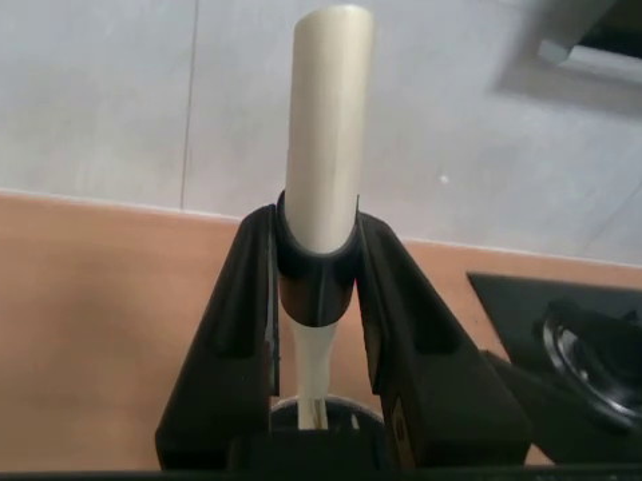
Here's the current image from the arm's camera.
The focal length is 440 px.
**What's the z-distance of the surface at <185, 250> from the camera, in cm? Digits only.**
64.9

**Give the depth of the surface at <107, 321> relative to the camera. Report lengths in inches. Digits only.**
20.3

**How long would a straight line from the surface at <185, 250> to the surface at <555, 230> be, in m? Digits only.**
0.767

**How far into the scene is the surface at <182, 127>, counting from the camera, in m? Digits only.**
0.654

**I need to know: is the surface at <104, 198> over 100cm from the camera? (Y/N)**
N

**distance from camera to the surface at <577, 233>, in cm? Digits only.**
97.1

